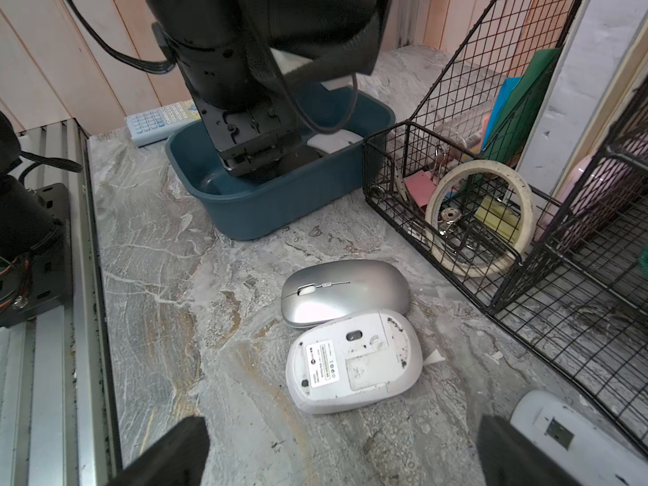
Operator: How far forward of the tool tip is the white mouse @ (354, 360), along the tool axis? Answer in m.
Robot: Approximately 0.095 metres.
